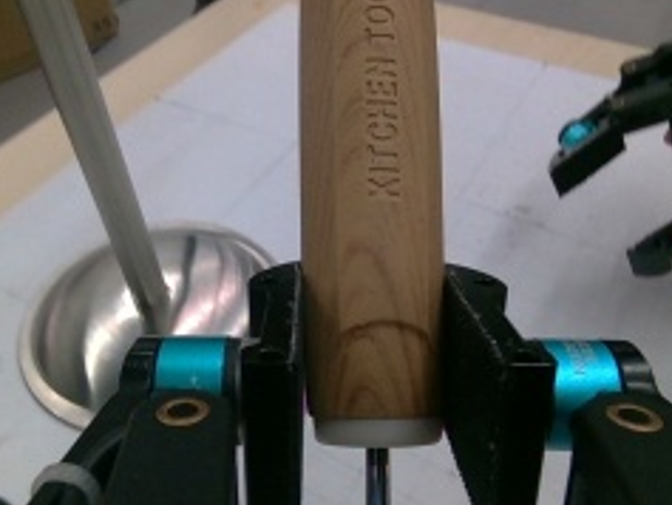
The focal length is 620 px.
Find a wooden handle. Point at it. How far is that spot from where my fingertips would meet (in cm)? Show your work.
Where the fingertips would meet: at (364, 327), depth ~ 11.4 cm
Wooden handle: at (367, 26), depth ~ 9.3 cm
Ahead = object depth - fingertip depth = 9.3 - 11.4 = -2.1 cm
Right of the fingertips ~ -0.1 cm
Down from the fingertips ~ -4.7 cm
Total distance = sqrt(ahead**2 + right**2 + down**2) = sqrt((-2.1)**2 + (-0.1)**2 + (-4.7)**2) = 5.1 cm
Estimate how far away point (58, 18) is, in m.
0.217
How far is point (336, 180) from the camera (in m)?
0.093
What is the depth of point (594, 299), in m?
0.344
